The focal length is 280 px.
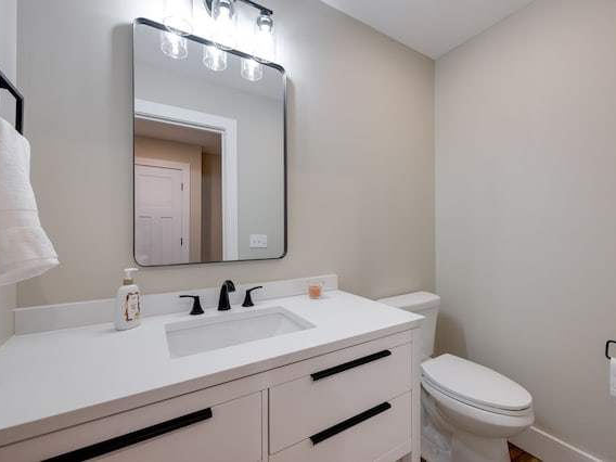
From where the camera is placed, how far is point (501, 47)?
5.35 ft

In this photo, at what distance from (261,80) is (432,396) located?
5.69ft

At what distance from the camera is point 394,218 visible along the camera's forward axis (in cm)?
182

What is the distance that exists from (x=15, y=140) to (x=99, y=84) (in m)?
0.48

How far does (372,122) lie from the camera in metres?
1.73

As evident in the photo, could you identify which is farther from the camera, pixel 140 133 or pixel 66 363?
pixel 140 133

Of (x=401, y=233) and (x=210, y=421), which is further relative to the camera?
(x=401, y=233)

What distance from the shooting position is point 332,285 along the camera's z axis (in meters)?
1.52

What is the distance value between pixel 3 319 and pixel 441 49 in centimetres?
260

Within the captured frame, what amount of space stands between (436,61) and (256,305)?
2125 millimetres

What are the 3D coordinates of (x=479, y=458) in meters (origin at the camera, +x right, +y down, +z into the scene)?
(0.79, 1.04, 1.24)

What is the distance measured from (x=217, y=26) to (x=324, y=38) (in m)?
0.61

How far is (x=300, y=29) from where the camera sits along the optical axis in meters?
1.47

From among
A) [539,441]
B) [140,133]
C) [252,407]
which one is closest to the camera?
[252,407]

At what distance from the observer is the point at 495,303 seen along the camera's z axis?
1.65 m

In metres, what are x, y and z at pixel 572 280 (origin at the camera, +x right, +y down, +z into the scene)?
(1.32, 0.25, 1.34)

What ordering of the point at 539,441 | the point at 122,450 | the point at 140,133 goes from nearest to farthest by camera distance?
1. the point at 122,450
2. the point at 140,133
3. the point at 539,441

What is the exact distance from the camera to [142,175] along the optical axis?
1108 millimetres

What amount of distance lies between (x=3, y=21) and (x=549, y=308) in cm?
246

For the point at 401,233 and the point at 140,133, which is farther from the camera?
the point at 401,233

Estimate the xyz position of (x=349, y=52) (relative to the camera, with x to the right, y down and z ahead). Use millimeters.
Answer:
(250, -1051, 1638)

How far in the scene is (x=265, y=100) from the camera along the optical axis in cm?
136

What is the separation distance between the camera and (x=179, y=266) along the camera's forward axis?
118 cm
